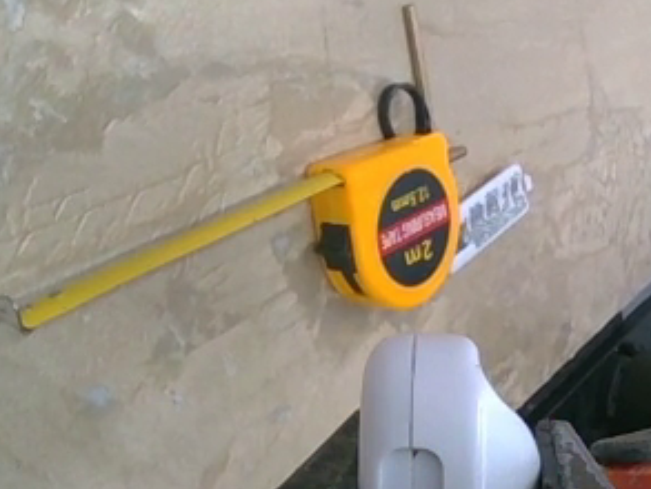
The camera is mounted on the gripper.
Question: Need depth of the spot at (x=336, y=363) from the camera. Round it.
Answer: roughly 33 cm

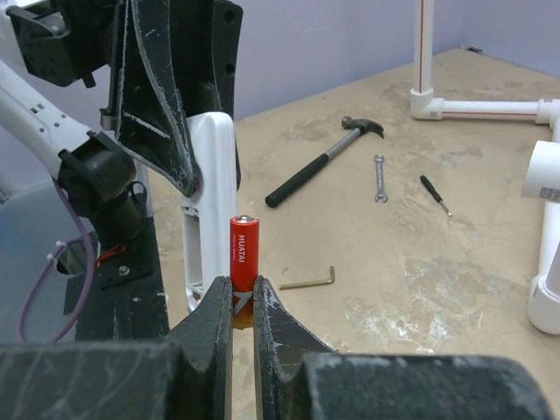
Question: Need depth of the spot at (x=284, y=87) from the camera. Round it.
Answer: roughly 82 cm

